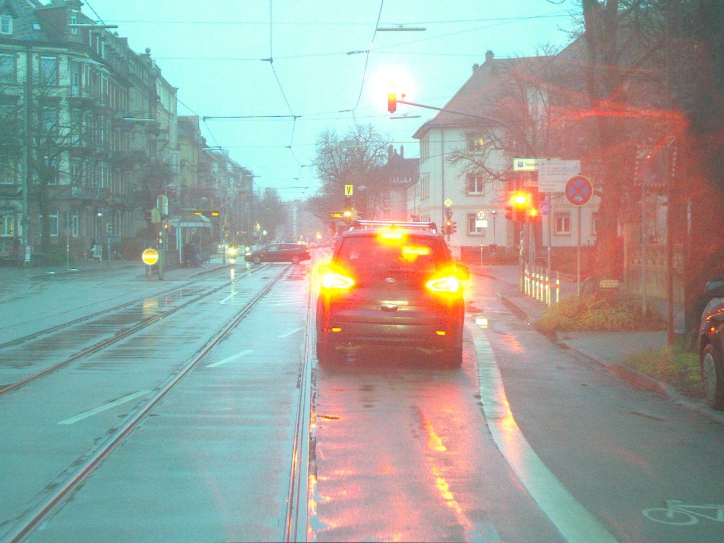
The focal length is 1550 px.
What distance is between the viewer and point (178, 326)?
201 feet

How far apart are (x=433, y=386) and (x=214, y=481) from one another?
6.77 meters

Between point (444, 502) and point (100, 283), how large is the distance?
52.4m

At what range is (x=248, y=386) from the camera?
54.1ft

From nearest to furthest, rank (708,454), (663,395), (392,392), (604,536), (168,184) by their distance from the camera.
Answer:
(604,536), (708,454), (392,392), (663,395), (168,184)

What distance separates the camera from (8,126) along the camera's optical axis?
76.4m

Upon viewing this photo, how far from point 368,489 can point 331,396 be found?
576cm

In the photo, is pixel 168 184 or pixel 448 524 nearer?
pixel 448 524

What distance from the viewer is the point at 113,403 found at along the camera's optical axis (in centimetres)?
1470

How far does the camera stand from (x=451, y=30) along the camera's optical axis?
160ft

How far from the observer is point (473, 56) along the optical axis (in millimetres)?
48765

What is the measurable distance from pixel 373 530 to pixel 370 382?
8.77 m

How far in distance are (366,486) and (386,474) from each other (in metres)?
0.43

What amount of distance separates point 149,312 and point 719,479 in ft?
168

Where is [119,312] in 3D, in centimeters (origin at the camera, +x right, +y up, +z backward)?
(-953, -161, -6071)

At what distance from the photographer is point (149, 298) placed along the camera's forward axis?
6092 centimetres

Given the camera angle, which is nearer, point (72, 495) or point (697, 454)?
point (72, 495)

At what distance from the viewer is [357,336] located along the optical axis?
18.8m

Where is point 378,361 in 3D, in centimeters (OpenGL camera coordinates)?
(20, -110, -1908)

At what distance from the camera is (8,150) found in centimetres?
7959

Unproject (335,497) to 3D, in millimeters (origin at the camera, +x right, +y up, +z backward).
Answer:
(-162, -1373, -9504)

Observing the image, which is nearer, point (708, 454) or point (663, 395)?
point (708, 454)

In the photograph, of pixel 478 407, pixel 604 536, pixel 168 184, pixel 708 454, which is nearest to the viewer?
pixel 604 536
